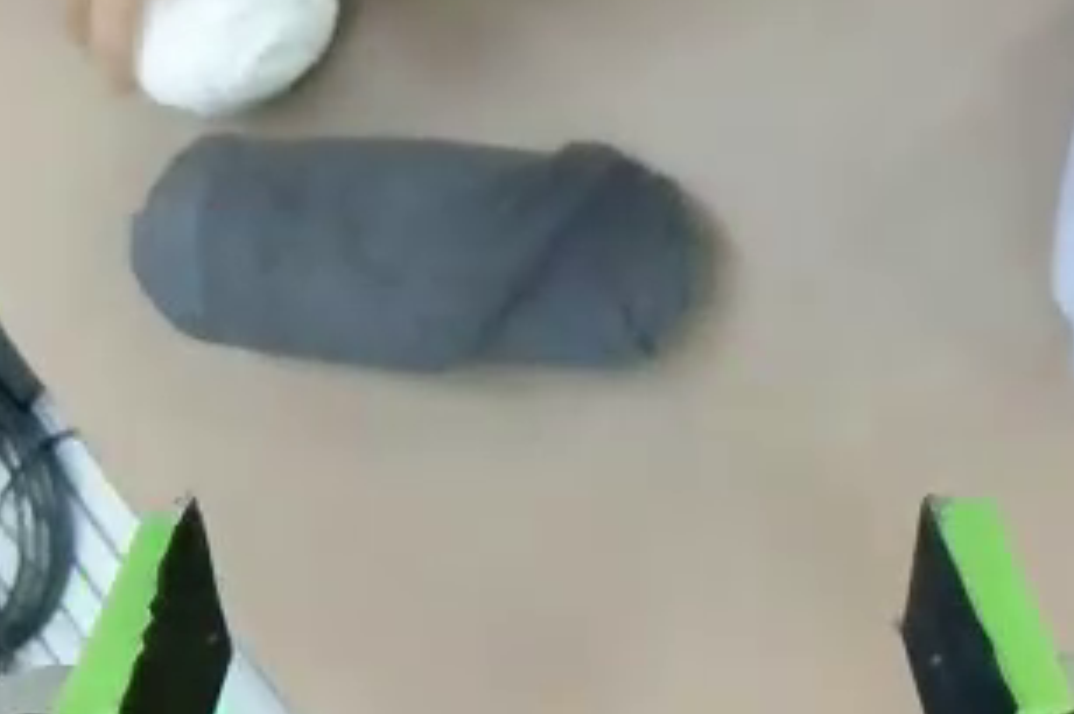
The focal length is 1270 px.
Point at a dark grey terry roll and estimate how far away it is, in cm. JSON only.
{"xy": [351, 250], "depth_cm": 43.5}
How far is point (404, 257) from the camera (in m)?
0.429
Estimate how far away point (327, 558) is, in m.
0.508
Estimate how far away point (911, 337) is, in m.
0.443
